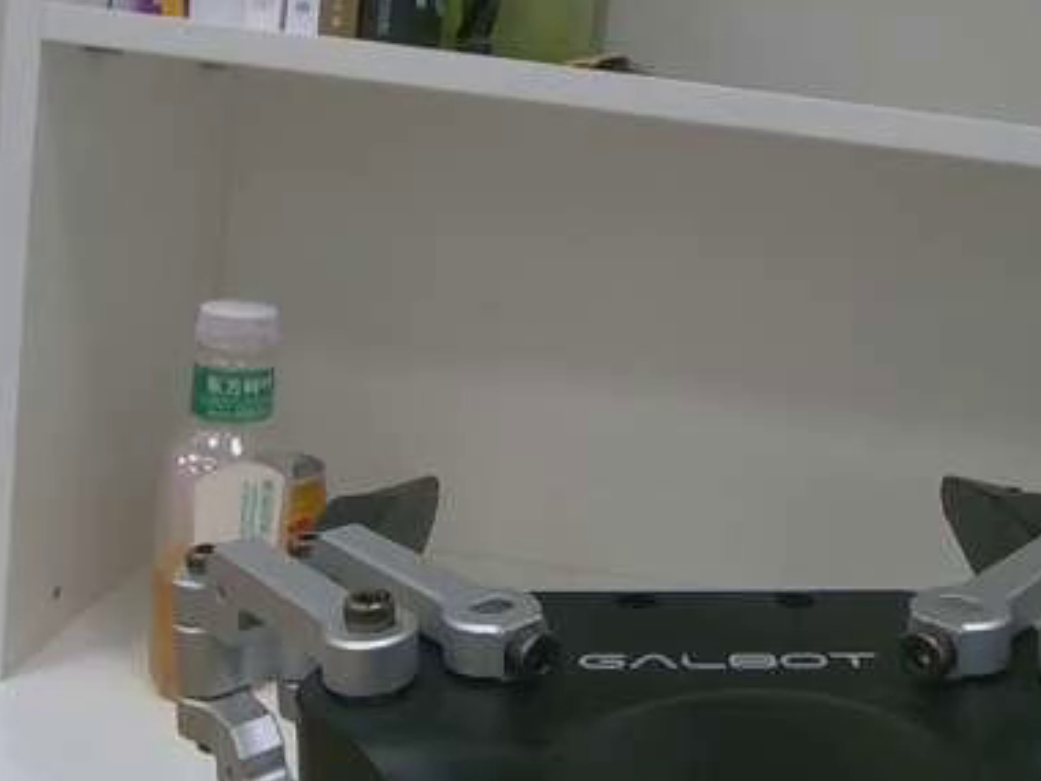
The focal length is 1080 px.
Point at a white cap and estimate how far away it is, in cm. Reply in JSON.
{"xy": [234, 324], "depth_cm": 54.7}
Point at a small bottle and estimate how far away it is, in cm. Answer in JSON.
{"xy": [223, 494], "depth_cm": 54.4}
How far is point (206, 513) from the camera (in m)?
0.541
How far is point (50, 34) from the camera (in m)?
0.516
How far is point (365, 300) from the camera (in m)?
0.771
